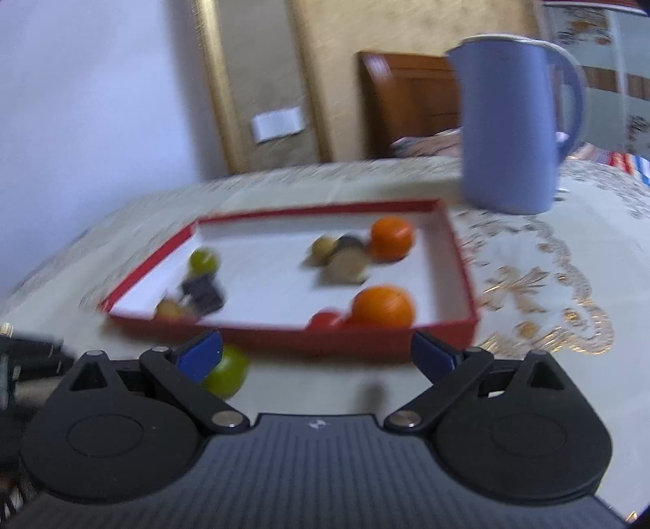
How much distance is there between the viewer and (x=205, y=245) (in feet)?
1.29

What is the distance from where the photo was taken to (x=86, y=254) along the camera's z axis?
0.49 m

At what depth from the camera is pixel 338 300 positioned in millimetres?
250

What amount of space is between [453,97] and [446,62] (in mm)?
202

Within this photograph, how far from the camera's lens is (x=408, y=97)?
1.16 m

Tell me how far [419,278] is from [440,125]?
50.95 inches

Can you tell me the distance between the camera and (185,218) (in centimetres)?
53.2

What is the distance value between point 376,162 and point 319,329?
525mm

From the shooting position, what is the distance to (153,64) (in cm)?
79.4

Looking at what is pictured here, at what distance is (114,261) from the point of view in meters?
0.42

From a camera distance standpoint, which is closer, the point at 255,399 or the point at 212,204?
the point at 255,399

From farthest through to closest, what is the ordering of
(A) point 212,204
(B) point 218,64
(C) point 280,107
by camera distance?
(C) point 280,107, (B) point 218,64, (A) point 212,204

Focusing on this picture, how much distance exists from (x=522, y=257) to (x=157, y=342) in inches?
13.89

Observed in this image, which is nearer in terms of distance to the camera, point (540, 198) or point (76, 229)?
point (540, 198)

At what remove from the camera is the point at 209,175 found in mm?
1057

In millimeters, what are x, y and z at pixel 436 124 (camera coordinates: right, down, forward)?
(564, -624, 1247)

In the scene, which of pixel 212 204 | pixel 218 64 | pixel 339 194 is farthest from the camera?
pixel 218 64

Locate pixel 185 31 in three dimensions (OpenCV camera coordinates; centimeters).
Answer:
(-47.2, -81.4, 79.3)

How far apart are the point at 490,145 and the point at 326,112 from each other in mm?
889

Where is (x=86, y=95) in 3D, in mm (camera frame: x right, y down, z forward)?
(-790, -555, 699)

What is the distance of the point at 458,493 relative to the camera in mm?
34

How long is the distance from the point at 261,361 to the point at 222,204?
404mm

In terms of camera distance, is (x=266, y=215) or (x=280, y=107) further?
(x=280, y=107)
